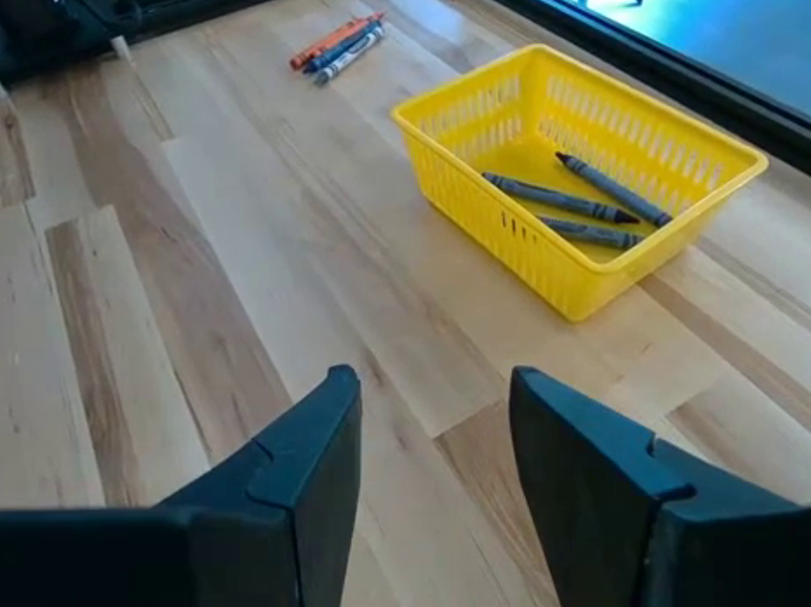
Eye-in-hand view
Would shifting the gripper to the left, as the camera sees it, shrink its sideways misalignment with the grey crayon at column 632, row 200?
no
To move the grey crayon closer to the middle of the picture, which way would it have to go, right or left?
left
